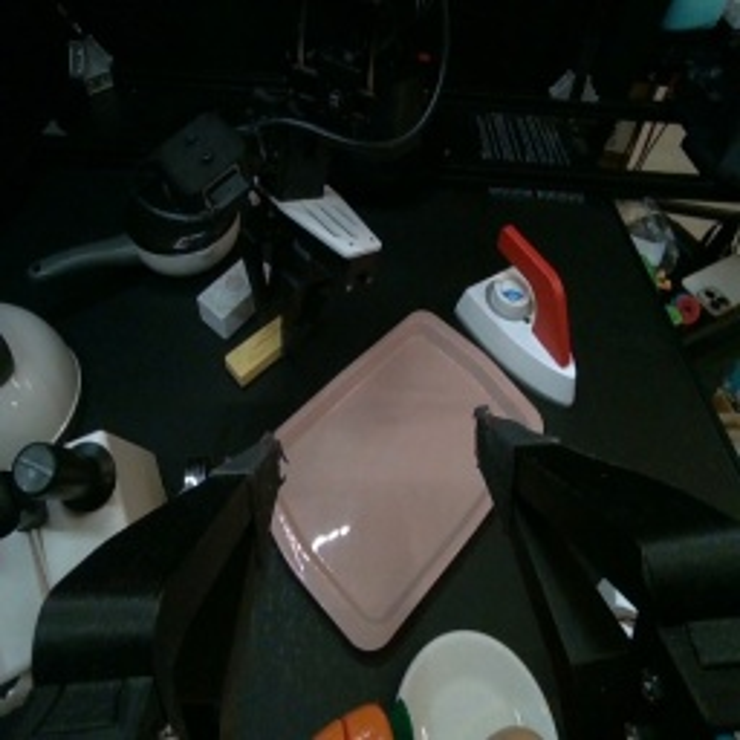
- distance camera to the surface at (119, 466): 28.7cm
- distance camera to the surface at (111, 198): 57.3cm
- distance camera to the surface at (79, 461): 24.7cm
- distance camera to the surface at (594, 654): 7.5cm
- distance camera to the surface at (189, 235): 46.1cm
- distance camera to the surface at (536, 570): 8.7cm
